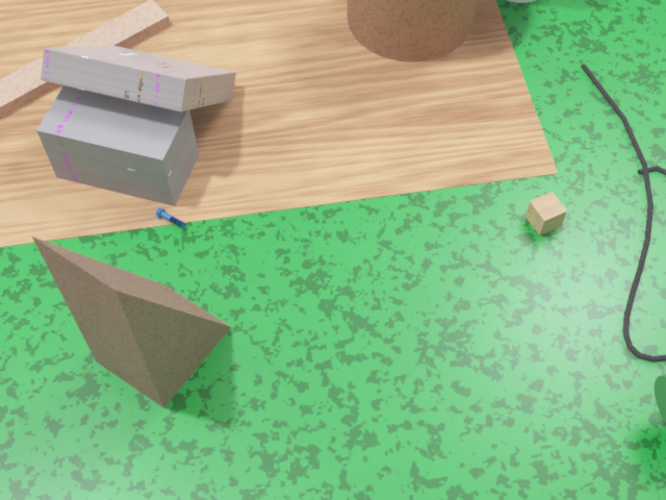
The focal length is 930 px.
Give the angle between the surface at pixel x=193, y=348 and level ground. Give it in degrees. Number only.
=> 90
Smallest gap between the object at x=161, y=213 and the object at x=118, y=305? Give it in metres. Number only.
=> 0.041
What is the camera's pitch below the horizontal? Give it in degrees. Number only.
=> 57
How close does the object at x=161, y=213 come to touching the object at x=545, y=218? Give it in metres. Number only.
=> 0.217
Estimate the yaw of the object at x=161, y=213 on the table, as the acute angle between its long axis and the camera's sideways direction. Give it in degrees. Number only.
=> 31
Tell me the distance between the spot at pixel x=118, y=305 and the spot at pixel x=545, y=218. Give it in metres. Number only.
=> 0.276
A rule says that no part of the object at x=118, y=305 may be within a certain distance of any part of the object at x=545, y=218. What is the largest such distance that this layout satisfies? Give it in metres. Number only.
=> 0.200
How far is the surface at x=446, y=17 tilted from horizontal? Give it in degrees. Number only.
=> 90
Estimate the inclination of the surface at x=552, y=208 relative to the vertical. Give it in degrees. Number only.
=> 90
